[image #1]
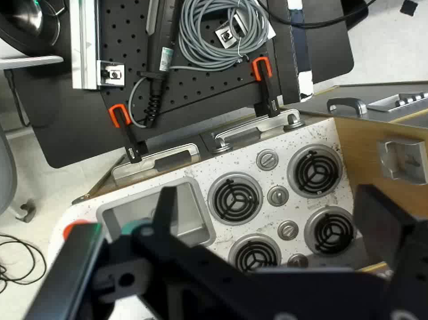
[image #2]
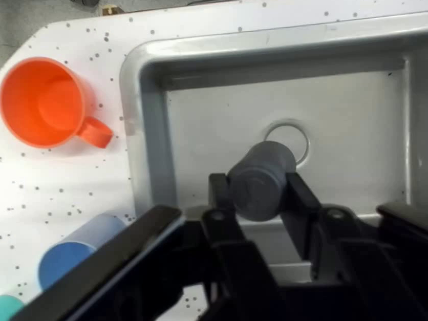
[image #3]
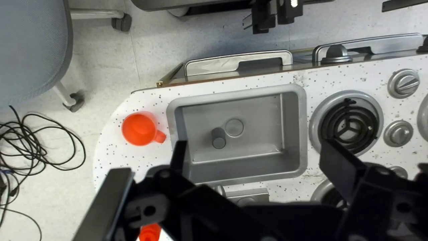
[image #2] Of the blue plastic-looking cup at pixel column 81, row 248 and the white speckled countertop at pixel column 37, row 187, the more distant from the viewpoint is the white speckled countertop.
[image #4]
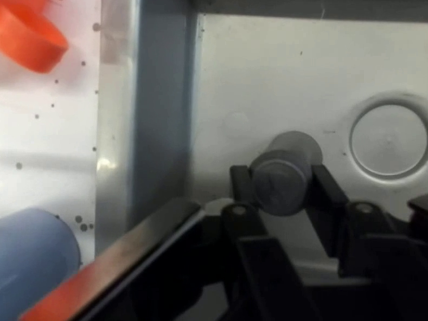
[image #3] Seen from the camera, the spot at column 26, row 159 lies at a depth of 42.3 inches.
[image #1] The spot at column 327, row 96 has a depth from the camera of 40.6 inches.
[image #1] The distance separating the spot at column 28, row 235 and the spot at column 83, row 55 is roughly 43.0 inches.
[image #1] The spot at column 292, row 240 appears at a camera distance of 31.8 inches.
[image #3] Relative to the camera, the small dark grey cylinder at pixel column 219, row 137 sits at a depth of 19.8 inches.
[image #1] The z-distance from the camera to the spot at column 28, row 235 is 52.9 inches.
